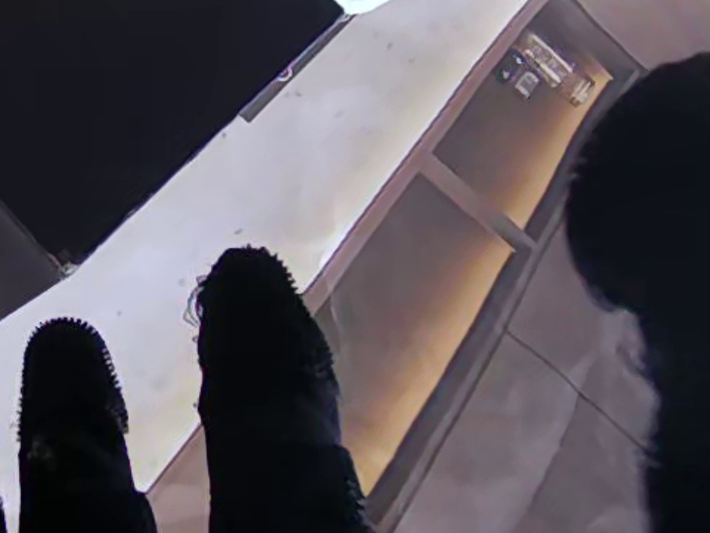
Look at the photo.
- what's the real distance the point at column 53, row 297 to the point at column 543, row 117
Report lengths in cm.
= 54.5
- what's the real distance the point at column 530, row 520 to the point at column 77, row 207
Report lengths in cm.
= 56.8
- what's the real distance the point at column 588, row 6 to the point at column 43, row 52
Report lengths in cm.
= 88.1
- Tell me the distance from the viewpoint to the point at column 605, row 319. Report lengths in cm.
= 81.3
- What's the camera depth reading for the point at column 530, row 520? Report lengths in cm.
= 69.1
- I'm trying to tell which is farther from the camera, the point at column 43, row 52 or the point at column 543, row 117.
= point at column 543, row 117
